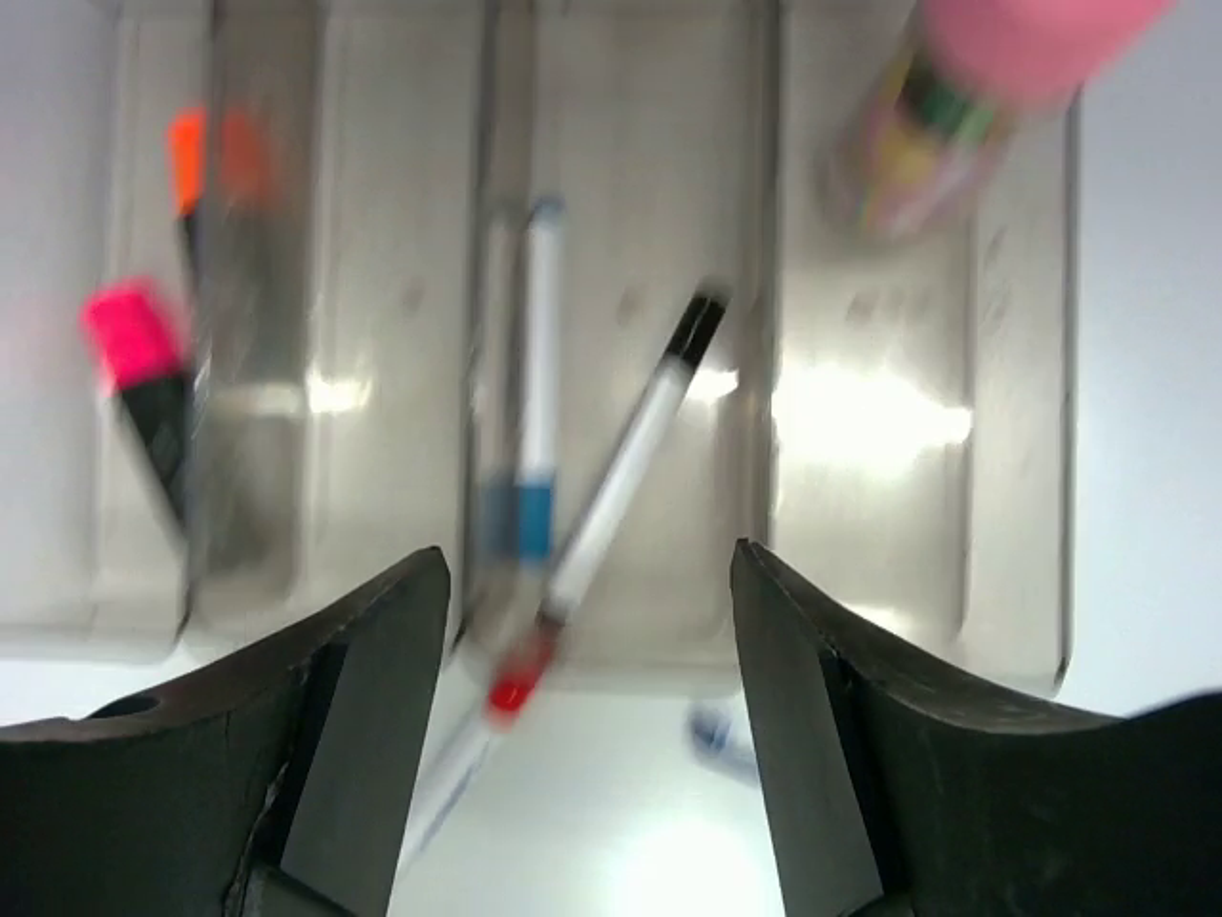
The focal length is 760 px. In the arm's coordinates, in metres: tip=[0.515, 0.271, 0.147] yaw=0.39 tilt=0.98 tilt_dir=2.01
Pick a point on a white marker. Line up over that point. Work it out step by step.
White marker: at (583, 554)
Going straight down, the gripper lands at: (622, 555)
Gap right in the picture ≈ -0.014 m
Gap up in the picture ≈ 0.000 m
Picture right, in the arm's axes = (cos(yaw), sin(yaw)) = (cos(0.39), sin(0.39)) = (0.925, 0.380)
Picture up, in the arm's axes = (-sin(yaw), cos(yaw)) = (-0.380, 0.925)
Move = gap right × picture right + gap up × picture up = -0.014 × (0.925, 0.380) + 0.000 × (-0.380, 0.925) = (-0.013, -0.005) m
Goal = tip + move = (0.515, 0.271) + (-0.013, -0.005) = (0.502, 0.266) m
Distance to move = √((-0.013)² + (-0.005)²) = 0.014 m
Lined up already (within 0.02 m)? 0.014 < 0.02, so yes
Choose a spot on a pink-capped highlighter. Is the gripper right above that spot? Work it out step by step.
Pink-capped highlighter: at (128, 329)
Going straight down, the gripper lands at: (622, 555)
Gap right in the picture ≈ -0.166 m
Gap up in the picture ≈ 0.077 m
Picture right, in the arm's axes = (cos(yaw), sin(yaw)) = (cos(0.39), sin(0.39)) = (0.925, 0.380)
Picture up, in the arm's axes = (-sin(yaw), cos(yaw)) = (-0.380, 0.925)
Move = gap right × picture right + gap up × picture up = -0.166 × (0.925, 0.380) + 0.077 × (-0.380, 0.925) = (-0.183, 0.008) m
Goal = tip + move = (0.515, 0.271) + (-0.183, 0.008) = (0.332, 0.279) m
Distance to move = √((-0.183)² + 0.008²) = 0.183 m
Lined up (within 0.02 m)? 0.183 ≥ 0.02, so no
